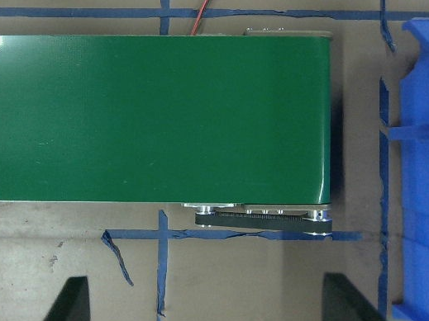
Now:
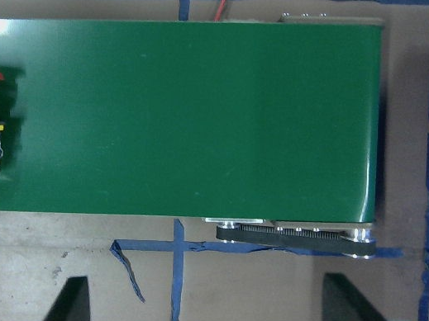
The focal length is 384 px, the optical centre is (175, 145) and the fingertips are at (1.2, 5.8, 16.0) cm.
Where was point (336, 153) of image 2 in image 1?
[295, 144]
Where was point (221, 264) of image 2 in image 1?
[202, 249]
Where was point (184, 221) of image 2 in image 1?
[167, 212]
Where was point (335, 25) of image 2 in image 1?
[290, 37]
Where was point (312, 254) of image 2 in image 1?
[282, 239]
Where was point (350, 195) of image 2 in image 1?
[308, 181]
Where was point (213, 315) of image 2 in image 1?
[195, 296]
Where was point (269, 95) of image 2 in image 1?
[234, 96]
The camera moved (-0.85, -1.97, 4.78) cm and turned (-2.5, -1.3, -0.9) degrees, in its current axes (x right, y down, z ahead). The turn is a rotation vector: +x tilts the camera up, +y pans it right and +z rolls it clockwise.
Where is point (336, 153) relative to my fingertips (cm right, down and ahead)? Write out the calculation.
In image 1: (295, 144)
Lens distortion: small
Corrected for the turn = (295, 144) rotated by (2.5, 1.3, 0.9) degrees = (305, 129)
Disparity in x = 305 - 336 = -31 px
Pixels from centre = 305 - 175 = 130 px
Depth = (focal length * move right - pixels from centre * move ahead) / disparity = (384 * (-0.85) - 130 * 4.78) / (-31) = (-326.4 - 621.4) / (-31) = -947.8 / (-31) = 30.6 cm
Right of the camera = (x - centre x) * depth / focal length = (336 - 175) * 30.6 / 384 = 12.8 cm
Down from the camera = (y - centre y) * depth / focal length = (153 - 145) * 30.6 / 384 = 0.6 cm
From the fingertips = (right, down, depth) - fingertips = (12.8, 0.6, 30.6) - (1.2, 5.8, 16.0) = (11.6, -5.2, 14.6) cm
Between the fingers? no
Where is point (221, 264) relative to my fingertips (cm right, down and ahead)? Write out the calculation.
In image 1: (202, 249)
Lens distortion: small
Corrected for the turn = (202, 249) rotated by (2.5, 1.3, 0.9) degrees = (209, 232)
Disparity in y = 232 - 264 = -32 px
Pixels from centre = 232 - 145 = 87 px
Depth = (focal length * move down - pixels from centre * move ahead) / disparity = (384 * (-1.97) - 87 * 4.78) / (-32) = (-756.48 - 415.86) / (-32) = -1172.34 / (-32) = 36.6 cm
Right of the camera = (x - centre x) * depth / focal length = (221 - 175) * 36.6 / 384 = 4.4 cm
Down from the camera = (y - centre y) * depth / focal length = (264 - 145) * 36.6 / 384 = 11.3 cm
From the fingertips = (right, down, depth) - fingertips = (4.4, 11.3, 36.6) - (1.2, 5.8, 16.0) = (3.2, 5.5, 20.6) cm
Between the fingers? no
